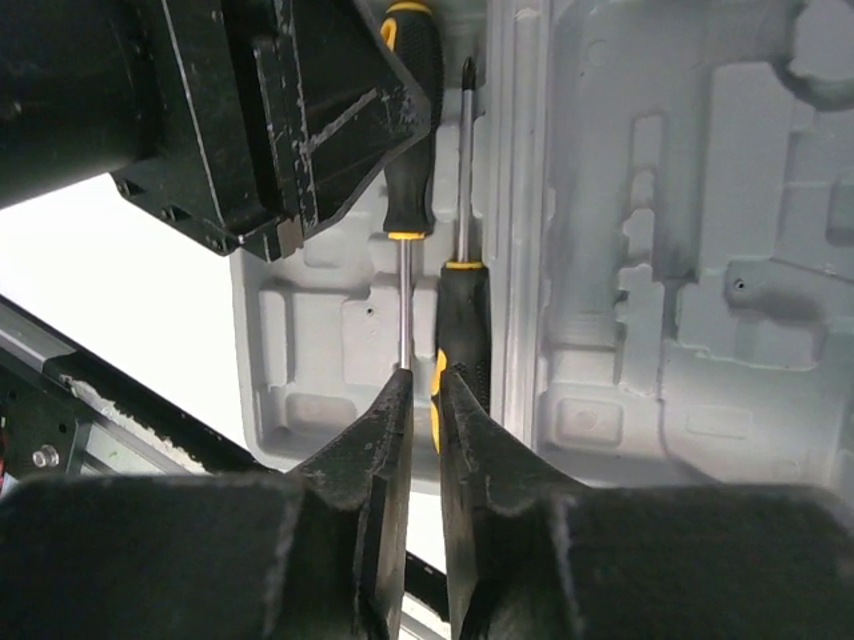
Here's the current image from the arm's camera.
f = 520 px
(1) In this image, how far are the gripper's fingertips from the screwdriver located at (463, 336) (millimetres)?
Solution: 55mm
(2) From fingertips to the tool case located at (665, 140), what's the distance (millimetres)?
Solution: 120mm
